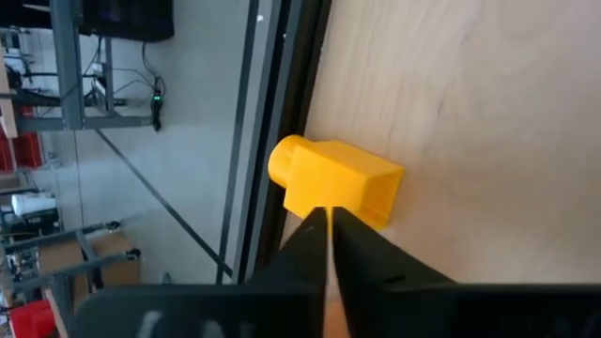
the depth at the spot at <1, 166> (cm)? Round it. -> 408
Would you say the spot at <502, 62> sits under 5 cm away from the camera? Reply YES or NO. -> NO
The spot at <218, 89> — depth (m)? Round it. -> 1.60
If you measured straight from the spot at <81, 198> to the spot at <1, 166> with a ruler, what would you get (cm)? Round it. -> 111
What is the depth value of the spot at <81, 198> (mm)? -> 4158
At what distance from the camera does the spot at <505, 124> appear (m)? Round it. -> 0.10
